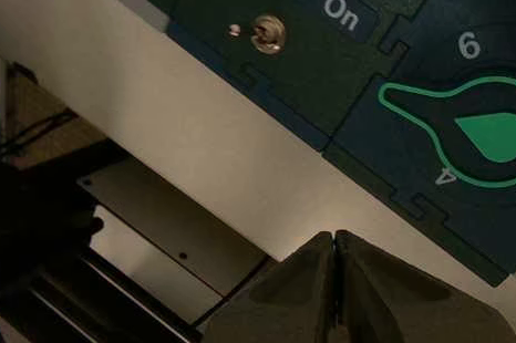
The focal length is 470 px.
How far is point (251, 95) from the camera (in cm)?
22.7
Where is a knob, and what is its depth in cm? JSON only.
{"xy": [487, 133], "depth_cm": 16.9}
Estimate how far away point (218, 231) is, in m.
0.569
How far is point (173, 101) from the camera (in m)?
0.347
